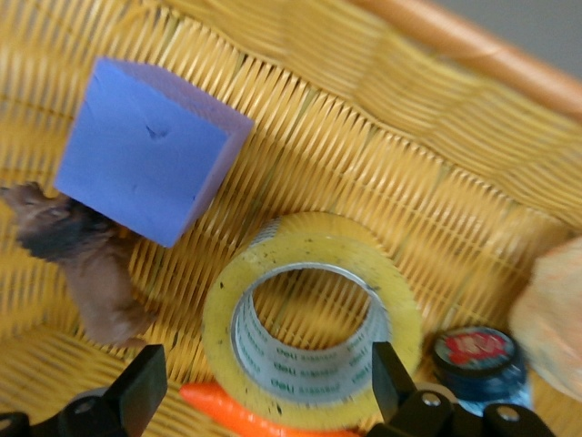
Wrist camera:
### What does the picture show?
A yellow wicker basket holds a roll of tape, a bluish-purple block, a brown animal figure, a small dark container with a red label, an orange object and a pale peach object, with black gripper fingers at the bottom edge.

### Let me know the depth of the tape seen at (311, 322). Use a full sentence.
The camera's distance to the tape seen at (311, 322) comes out to 8.6 inches.

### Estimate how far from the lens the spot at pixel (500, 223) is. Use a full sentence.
The camera sees the spot at pixel (500, 223) at a depth of 7.8 inches.

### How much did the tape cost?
The photo doesn't show what the tape cost, so I can't tell.

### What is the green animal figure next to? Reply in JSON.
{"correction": "The animal figure is brown, not green.", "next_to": "bluish-purple block"}

